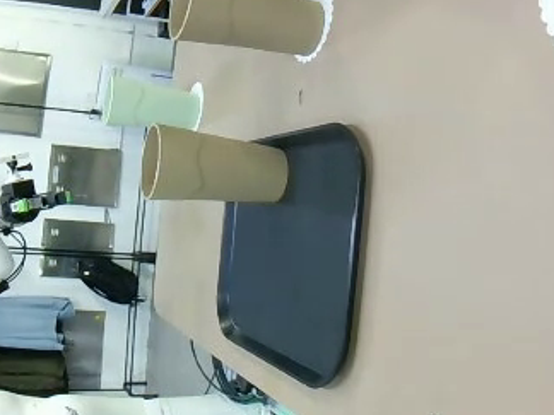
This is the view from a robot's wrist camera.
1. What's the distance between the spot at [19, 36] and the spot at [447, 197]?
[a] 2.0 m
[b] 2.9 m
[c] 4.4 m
c
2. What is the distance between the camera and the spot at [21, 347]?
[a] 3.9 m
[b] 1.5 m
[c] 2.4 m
a
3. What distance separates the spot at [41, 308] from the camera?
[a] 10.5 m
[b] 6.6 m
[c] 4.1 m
c
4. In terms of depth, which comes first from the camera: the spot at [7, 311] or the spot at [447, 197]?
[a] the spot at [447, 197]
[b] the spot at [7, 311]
a
